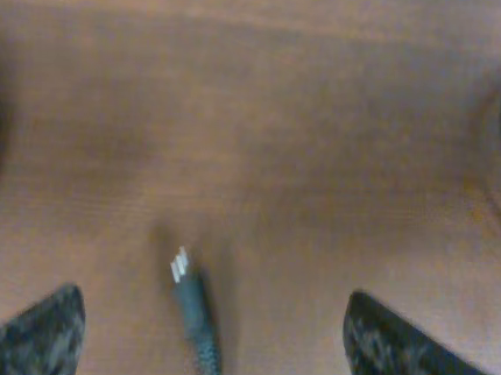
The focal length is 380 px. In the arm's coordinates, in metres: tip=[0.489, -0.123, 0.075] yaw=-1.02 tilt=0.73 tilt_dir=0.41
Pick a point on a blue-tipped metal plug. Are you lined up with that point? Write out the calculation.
Blue-tipped metal plug: at (199, 326)
Spot straight below the gripper: (197, 294)
Gap right in the image: about 0.002 m
Gap up in the image: about -0.014 m
Image right, in the arm's axes = (cos(yaw), sin(yaw)) = (cos(-1.02), sin(-1.02)) = (0.523, -0.852)
Image up, in the arm's axes = (-sin(yaw), cos(yaw)) = (0.852, 0.523)
Move = gap right * image right + gap up * image up = 0.002 * (0.523, -0.852) + (-0.014) * (0.852, 0.523) = (-0.011, -0.009) m
Target = tip + move = (0.489, -0.123) + (-0.011, -0.009) = (0.478, -0.132) m
Distance to move = sqrt((-0.011)^2 + (-0.009)^2) = 0.014 m
Lined up (within 0.02 m)? 0.014 < 0.02, so yes
